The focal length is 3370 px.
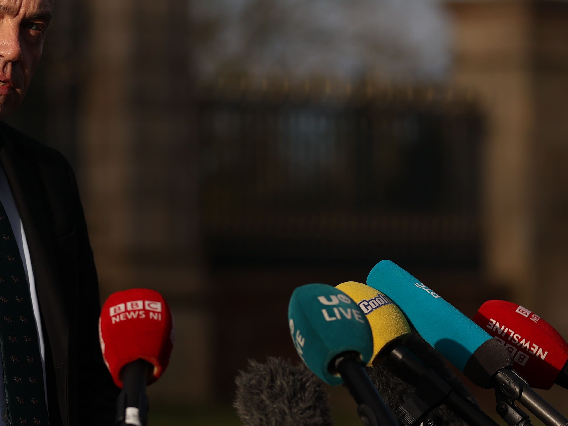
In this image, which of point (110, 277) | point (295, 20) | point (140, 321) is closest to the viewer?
point (140, 321)

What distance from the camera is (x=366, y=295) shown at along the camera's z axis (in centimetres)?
538

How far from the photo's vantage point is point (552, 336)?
5939 millimetres

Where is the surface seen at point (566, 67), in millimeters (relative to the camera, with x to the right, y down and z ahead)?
(2554, -1318, 30617)

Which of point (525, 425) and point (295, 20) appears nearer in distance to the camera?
point (525, 425)

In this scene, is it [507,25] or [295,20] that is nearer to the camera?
[507,25]

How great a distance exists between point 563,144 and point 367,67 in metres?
25.3

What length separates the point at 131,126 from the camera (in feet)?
89.2

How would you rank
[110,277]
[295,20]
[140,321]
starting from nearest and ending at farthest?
1. [140,321]
2. [110,277]
3. [295,20]

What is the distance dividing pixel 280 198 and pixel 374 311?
2375cm

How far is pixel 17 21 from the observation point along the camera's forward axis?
6337mm

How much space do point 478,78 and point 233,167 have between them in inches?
136

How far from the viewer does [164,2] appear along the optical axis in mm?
27680

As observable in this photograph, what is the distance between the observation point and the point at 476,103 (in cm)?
3076

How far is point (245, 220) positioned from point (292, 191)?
1.71 feet

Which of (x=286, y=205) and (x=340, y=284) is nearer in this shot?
(x=340, y=284)

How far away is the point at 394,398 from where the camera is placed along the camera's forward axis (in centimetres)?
573

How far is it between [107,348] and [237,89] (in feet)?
76.8

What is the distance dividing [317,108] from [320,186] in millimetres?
697

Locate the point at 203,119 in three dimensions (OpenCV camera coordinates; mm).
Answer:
(-677, -785, 28314)

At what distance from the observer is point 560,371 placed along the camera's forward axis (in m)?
5.93

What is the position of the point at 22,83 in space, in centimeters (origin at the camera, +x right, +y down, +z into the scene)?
(-51, -25, 650)

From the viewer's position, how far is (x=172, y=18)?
2778 cm
